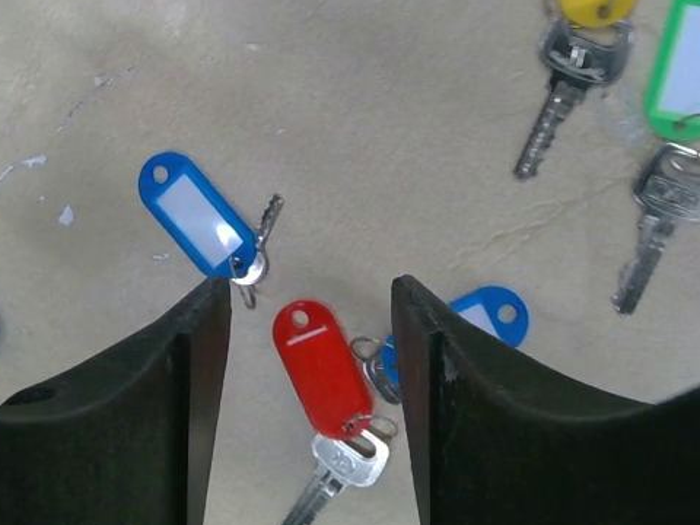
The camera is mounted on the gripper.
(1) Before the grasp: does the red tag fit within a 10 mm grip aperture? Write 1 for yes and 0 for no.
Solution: 0
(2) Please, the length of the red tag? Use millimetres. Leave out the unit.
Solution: 49
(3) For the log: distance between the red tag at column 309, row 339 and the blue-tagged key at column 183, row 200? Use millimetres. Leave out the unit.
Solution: 62
